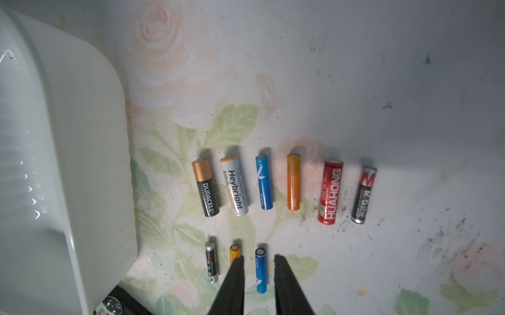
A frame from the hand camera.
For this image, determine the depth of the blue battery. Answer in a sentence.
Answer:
The distance from the camera to the blue battery comes out to 17.3 centimeters.
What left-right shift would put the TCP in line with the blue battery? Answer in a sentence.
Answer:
Laterally, the blue battery lies away from the gripper tips by 0.6 centimeters right.
